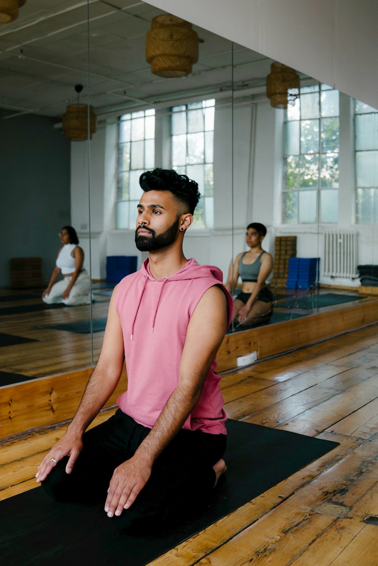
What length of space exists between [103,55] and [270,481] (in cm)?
221

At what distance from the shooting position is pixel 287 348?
186 inches

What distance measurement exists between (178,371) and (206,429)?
27 centimetres

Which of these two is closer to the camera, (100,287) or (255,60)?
(100,287)

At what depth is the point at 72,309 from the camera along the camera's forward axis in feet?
9.42

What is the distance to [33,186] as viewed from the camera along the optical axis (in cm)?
262

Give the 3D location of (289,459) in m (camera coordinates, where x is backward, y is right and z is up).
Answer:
(-2.39, 0.43, -0.76)

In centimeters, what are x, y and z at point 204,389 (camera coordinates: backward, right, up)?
(-204, 6, -39)

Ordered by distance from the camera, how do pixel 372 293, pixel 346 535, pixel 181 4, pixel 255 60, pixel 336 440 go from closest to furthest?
pixel 346 535
pixel 336 440
pixel 181 4
pixel 255 60
pixel 372 293

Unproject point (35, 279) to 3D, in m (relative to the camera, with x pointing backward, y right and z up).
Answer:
(-2.63, -0.73, 0.02)

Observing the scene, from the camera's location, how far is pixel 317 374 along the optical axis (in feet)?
12.9

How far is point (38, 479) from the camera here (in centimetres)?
183

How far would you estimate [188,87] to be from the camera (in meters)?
3.42

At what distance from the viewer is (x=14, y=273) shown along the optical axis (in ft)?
8.38

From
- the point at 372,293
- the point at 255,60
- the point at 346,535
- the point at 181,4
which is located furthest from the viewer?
the point at 372,293

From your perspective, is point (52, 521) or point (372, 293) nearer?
point (52, 521)

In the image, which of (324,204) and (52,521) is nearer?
(52,521)

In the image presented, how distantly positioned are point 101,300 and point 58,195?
0.62 meters

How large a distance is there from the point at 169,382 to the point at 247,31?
9.42 feet

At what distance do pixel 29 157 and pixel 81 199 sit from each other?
1.10 ft

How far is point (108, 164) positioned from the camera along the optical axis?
2.97 m

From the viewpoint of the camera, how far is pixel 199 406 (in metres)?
2.04

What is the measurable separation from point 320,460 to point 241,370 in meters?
1.68
